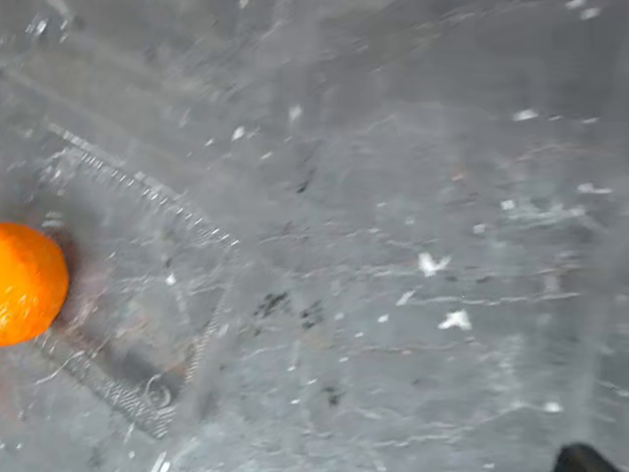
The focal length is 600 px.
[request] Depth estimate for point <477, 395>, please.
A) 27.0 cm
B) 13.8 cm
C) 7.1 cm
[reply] A
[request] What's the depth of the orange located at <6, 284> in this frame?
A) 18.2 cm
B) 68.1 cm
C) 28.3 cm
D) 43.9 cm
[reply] C
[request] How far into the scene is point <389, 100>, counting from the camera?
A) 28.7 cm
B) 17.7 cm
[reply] A
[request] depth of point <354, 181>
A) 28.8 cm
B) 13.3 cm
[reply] A
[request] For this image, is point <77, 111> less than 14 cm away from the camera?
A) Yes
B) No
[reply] B
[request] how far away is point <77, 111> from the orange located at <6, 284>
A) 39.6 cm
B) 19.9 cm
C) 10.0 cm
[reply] C
